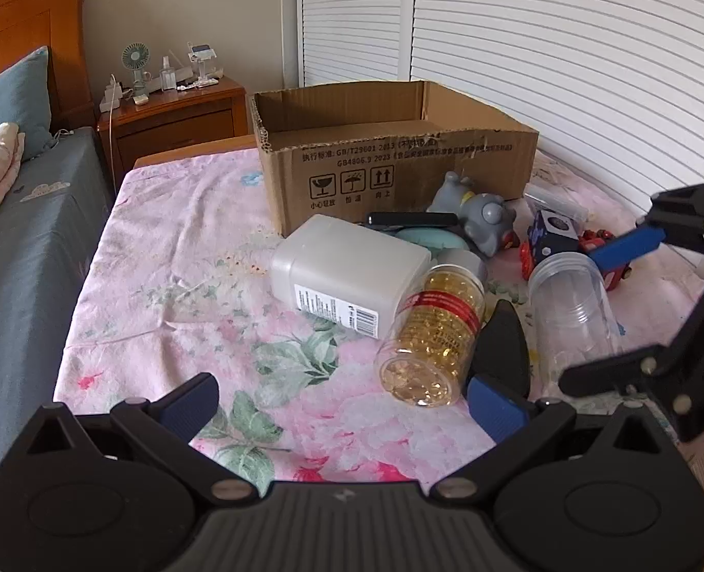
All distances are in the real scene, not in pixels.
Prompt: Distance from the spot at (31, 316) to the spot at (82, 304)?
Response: 217 millimeters

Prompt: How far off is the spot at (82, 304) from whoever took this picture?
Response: 246 millimeters

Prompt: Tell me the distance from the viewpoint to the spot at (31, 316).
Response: 351 millimeters

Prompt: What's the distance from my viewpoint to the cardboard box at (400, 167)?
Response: 293 millimeters

